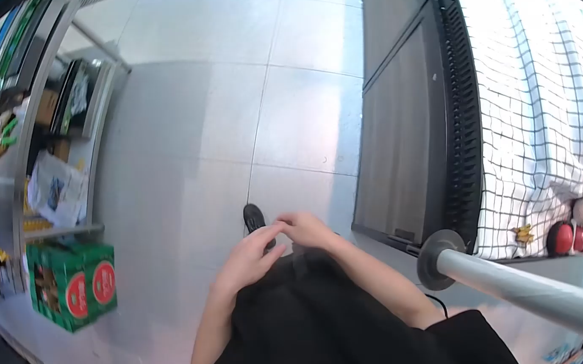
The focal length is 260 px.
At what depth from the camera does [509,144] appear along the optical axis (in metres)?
0.464

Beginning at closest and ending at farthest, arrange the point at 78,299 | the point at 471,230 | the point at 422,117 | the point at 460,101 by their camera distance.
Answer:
the point at 471,230
the point at 460,101
the point at 422,117
the point at 78,299

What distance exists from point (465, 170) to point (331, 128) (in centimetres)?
94.6

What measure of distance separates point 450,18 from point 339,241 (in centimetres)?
68.8

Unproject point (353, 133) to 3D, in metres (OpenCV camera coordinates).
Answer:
(0.340, -0.269, 1.400)

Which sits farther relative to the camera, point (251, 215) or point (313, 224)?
point (251, 215)

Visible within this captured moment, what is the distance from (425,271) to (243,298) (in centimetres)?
32.3

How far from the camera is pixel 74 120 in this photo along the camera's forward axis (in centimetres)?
105.2

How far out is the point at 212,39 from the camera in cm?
143.0

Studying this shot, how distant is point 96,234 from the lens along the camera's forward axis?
120.3 cm

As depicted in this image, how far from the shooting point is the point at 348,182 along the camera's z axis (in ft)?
4.510

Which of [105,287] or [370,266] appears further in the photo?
[105,287]

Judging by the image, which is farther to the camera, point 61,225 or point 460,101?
point 61,225

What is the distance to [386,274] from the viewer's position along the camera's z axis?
0.375 m

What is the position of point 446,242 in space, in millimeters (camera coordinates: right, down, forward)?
(293, 112, 420)

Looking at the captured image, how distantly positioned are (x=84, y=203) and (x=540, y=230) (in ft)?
6.421

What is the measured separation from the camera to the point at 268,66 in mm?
1402

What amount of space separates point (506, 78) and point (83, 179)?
1.874 m

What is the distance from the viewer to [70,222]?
3.536 ft

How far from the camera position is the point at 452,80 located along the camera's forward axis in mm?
566

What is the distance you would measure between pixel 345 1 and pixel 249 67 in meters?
0.785

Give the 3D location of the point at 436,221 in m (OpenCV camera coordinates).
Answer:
(0.358, 0.094, 0.569)

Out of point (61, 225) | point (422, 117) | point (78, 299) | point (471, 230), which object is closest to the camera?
point (471, 230)
